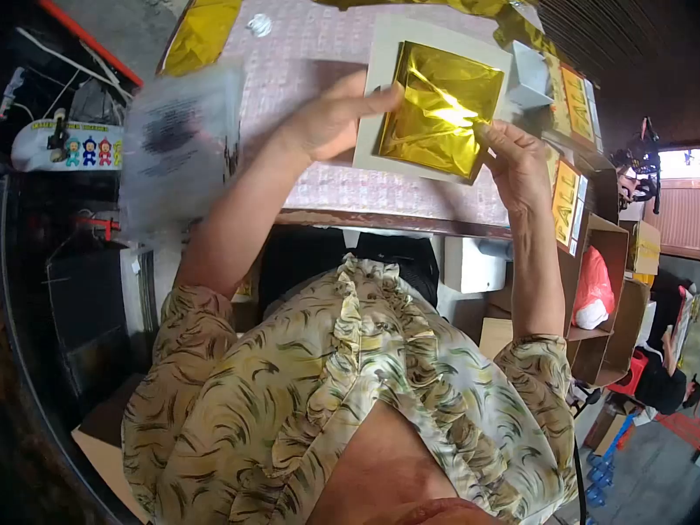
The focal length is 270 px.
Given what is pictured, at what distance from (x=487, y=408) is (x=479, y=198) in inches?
13.10

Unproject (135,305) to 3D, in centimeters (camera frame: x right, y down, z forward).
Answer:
(-90.8, 18.1, 86.3)

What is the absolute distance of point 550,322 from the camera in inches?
11.91

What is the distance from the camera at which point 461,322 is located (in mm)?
1149

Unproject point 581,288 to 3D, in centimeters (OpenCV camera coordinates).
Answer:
(88.6, 10.2, 74.8)

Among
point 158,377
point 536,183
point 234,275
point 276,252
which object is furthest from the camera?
point 276,252

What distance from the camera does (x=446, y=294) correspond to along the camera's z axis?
116.3 centimetres

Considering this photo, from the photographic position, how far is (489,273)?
40.40 inches

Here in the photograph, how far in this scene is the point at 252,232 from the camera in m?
0.290

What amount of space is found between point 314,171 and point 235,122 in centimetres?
15.1

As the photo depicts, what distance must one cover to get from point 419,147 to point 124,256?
3.846 feet

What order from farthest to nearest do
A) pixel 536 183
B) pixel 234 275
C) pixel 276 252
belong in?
pixel 276 252
pixel 234 275
pixel 536 183

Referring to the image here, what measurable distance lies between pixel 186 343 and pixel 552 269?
419mm

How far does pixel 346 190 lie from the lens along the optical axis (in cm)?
38.3

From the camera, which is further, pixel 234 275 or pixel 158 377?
pixel 234 275

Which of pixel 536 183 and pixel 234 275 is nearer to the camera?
pixel 536 183

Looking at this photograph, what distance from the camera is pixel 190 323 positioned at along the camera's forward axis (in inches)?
9.16

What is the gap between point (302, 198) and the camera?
1.232ft

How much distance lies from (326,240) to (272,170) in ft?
1.121

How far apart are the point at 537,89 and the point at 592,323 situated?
37.25 inches

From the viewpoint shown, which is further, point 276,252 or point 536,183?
point 276,252

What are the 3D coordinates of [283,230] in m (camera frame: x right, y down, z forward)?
(-0.140, -0.066, 0.552)

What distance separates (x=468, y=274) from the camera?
101.7cm
